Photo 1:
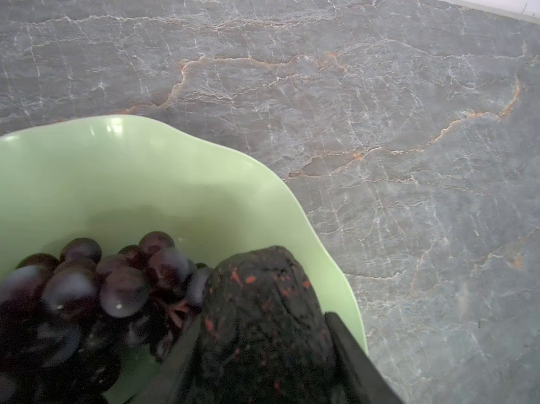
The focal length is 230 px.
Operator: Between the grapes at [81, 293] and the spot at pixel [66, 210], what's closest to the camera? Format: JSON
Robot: {"answer": "grapes at [81, 293]"}
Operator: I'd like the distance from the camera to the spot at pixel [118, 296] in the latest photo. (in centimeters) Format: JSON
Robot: {"answer_cm": 8.6}
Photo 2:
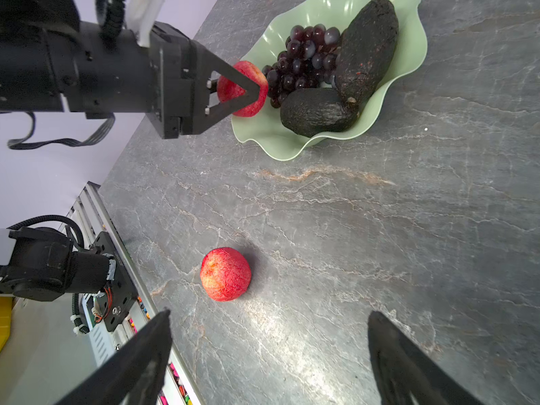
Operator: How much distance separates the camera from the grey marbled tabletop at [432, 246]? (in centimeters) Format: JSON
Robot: {"answer_cm": 20.1}
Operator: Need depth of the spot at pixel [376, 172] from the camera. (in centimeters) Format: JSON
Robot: {"answer_cm": 24.4}
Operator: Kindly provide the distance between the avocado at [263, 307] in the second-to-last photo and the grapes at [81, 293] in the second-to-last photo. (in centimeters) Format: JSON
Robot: {"answer_cm": 7.0}
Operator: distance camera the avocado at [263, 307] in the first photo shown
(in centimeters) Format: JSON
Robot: {"answer_cm": 7.0}
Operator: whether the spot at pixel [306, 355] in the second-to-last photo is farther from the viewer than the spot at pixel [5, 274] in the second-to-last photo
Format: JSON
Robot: {"answer": false}
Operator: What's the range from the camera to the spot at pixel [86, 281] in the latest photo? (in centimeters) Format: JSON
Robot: {"answer_cm": 37.5}
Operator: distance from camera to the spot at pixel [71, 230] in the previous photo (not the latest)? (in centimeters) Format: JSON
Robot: {"answer_cm": 11.9}
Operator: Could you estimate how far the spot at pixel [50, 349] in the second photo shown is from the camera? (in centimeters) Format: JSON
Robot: {"answer_cm": 44.7}
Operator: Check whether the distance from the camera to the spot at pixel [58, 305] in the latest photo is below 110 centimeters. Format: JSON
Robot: {"answer": true}
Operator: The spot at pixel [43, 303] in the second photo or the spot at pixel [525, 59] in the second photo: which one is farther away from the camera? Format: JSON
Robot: {"answer": "spot at pixel [43, 303] in the second photo"}
